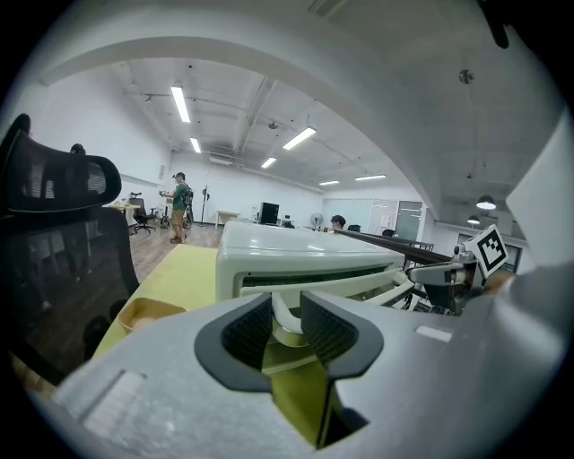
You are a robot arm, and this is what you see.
Question: Okay, the surface at (395,248) versus the surface at (219,151): which one's closer to the camera?
Answer: surface at (395,248)

Question: Okay, the surface at (367,283) versus the surface at (378,166): which one's closer to the camera?
Answer: surface at (367,283)

Question: Okay, the surface at (191,285) versus the surface at (197,172): which one's closer to the camera?
Answer: surface at (191,285)

Question: what depth is the surface at (188,264) at
(Unit: centimeters) Round it.
Answer: 58

Question: Distance of the surface at (197,172) relative to the surface at (219,151)? (Unit: centimeters) Round it.
Answer: 121

